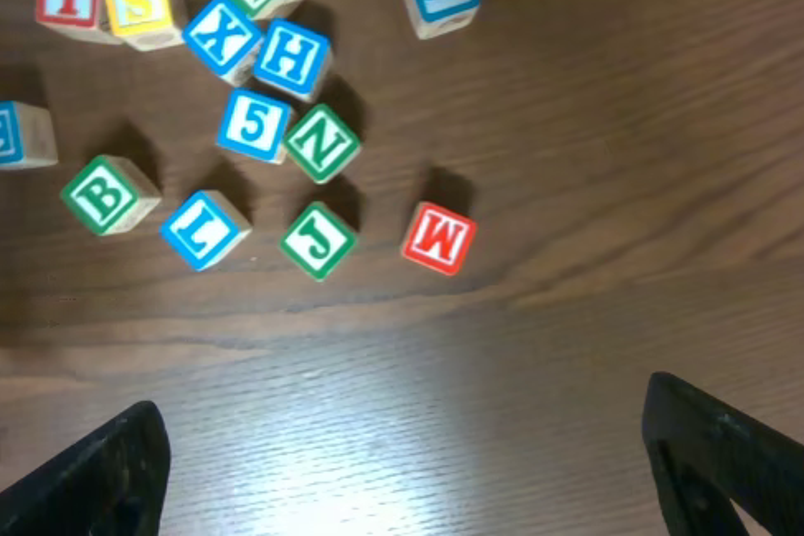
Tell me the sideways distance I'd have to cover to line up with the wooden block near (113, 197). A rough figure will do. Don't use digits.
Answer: fourteen centimetres to the left
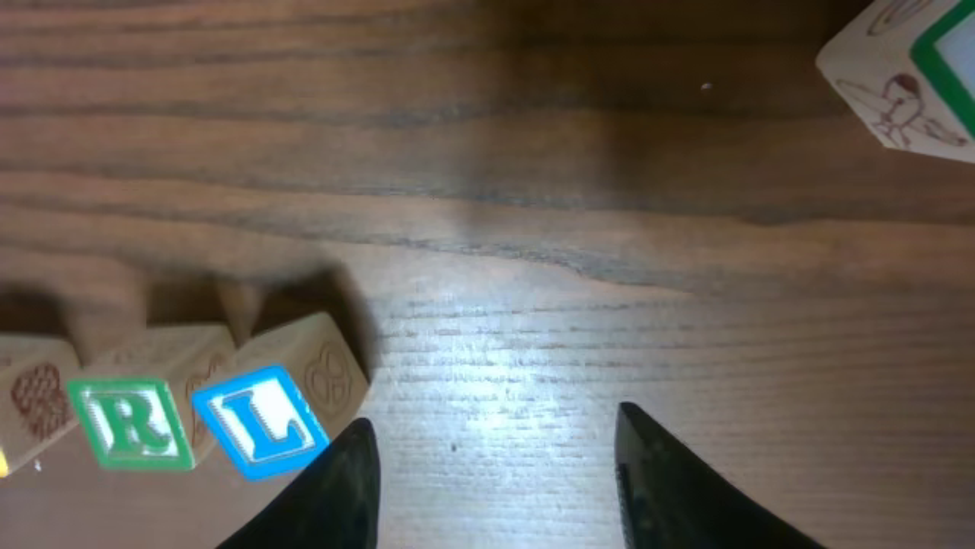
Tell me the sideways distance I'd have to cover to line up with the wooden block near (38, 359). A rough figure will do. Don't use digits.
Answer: fourteen centimetres to the left
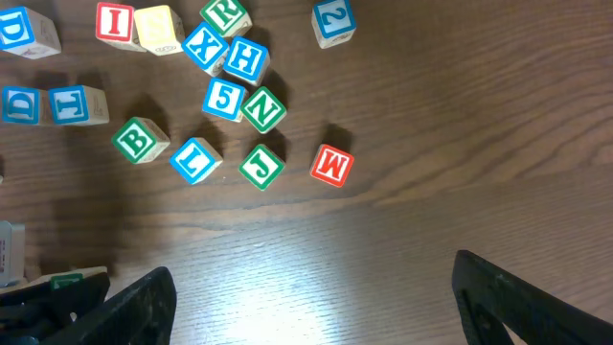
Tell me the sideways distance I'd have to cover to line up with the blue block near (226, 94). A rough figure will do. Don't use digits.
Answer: seven centimetres to the left
